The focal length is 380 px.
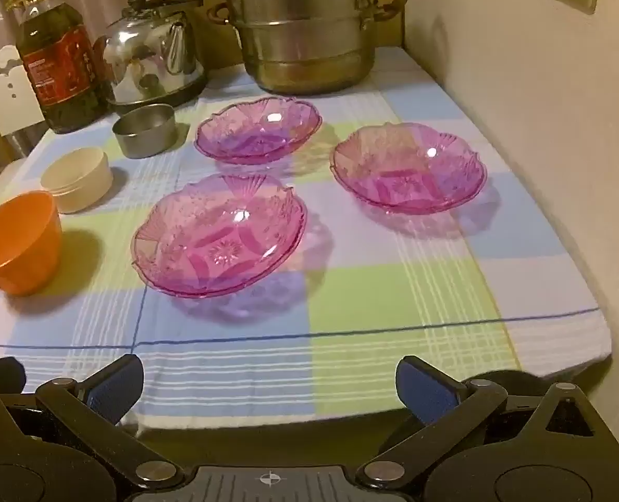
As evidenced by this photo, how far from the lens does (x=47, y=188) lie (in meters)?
0.477

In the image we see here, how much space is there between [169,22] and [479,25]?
0.550m

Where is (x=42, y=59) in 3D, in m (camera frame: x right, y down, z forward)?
(-0.524, -0.400, 0.581)

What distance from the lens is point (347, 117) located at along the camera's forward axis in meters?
0.607

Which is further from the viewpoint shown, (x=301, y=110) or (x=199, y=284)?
(x=301, y=110)

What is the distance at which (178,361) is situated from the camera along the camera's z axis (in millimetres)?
328

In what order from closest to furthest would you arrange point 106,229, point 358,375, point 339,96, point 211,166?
point 358,375 < point 106,229 < point 211,166 < point 339,96

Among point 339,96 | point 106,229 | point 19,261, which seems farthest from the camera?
point 339,96

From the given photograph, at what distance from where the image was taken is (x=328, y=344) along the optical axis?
0.330 metres

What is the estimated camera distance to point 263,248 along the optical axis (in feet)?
1.365

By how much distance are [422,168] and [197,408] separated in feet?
1.282

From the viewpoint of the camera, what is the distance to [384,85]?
68.6 cm

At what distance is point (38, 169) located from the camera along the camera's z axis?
62.5 centimetres

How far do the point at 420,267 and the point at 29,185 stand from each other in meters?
0.678

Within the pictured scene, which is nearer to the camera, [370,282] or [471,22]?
[370,282]

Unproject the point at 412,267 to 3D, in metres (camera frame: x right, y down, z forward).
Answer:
(0.104, 0.016, 0.383)

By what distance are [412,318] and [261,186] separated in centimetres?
22.3

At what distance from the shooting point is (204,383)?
0.311 meters

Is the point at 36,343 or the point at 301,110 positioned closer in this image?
the point at 36,343

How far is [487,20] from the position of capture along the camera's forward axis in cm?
45.7

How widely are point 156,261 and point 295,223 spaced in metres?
0.152

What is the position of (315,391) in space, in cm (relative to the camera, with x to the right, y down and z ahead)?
(0.6, 11.3, 30.0)

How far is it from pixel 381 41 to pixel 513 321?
0.763 m
